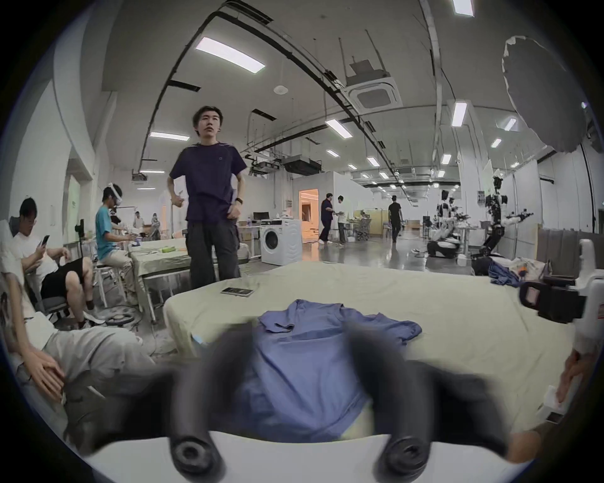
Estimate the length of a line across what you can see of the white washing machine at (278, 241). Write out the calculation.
Actual span ~ 78.1 cm
Endpoints: (261, 242), (301, 241)
Span in the image = sqrt((301 - 261)**2 + (242 - 241)**2) = 40 px
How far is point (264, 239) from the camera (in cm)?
336.7
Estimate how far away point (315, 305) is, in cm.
66.3
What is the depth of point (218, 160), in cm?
99.0
